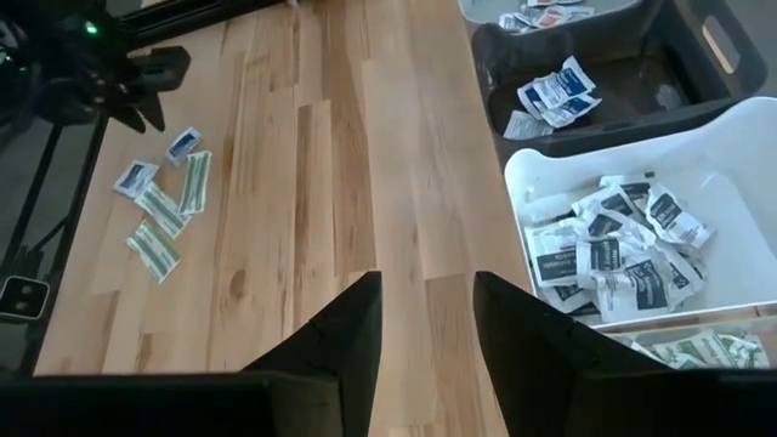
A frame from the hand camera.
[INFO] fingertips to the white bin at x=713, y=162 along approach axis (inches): 9
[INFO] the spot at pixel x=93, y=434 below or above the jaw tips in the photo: below
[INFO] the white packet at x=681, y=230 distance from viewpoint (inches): 12
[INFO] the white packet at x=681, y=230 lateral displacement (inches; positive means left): -8
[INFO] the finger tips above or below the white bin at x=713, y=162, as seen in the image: below
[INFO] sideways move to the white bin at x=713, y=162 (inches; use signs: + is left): -10
